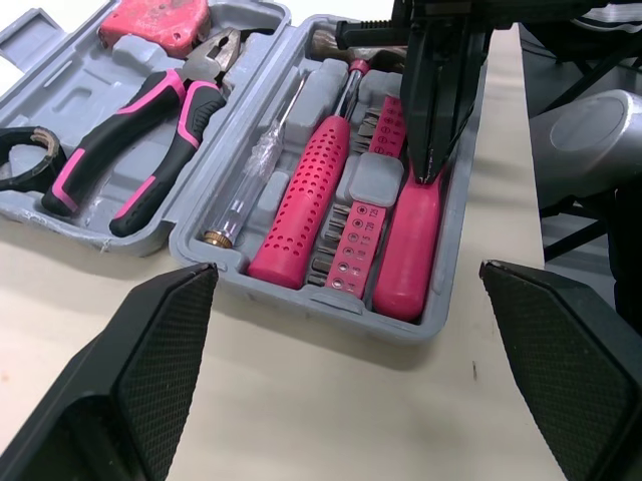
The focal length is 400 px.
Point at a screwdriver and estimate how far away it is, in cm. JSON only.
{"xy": [228, 222], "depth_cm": 18.2}
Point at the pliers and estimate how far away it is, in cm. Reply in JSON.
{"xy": [191, 87], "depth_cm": 22.0}
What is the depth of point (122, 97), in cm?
22.7
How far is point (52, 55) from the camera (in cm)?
23.2
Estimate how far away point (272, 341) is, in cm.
16.5
